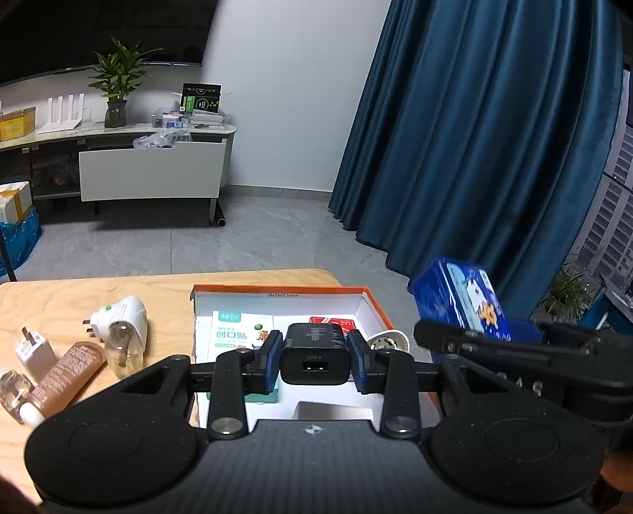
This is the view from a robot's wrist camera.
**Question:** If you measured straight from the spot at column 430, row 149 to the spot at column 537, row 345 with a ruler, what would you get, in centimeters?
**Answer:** 120.1 cm.

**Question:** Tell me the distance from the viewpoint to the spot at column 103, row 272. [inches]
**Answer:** 34.2 in.

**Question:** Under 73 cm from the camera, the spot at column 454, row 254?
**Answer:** No.

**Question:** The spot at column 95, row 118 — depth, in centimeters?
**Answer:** 101.1 cm.

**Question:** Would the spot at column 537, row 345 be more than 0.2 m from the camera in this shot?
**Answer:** No.

